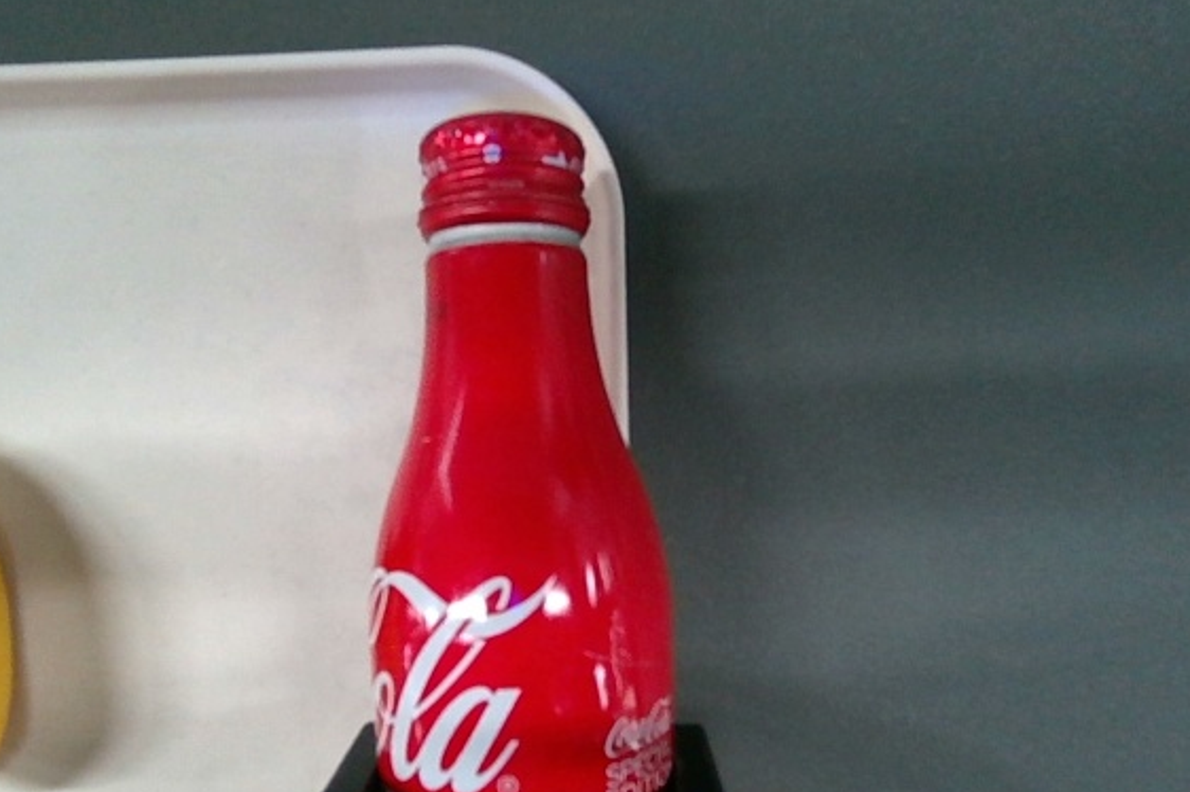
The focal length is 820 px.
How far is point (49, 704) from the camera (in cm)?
19.7
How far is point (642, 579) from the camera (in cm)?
12.6
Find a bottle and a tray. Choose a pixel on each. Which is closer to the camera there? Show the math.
Bottle: at (519, 583), depth ≈ 11.7 cm
Tray: at (157, 259), depth ≈ 18.3 cm
Comparison: 11.7 < 18.3
Answer: bottle
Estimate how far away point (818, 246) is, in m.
0.179
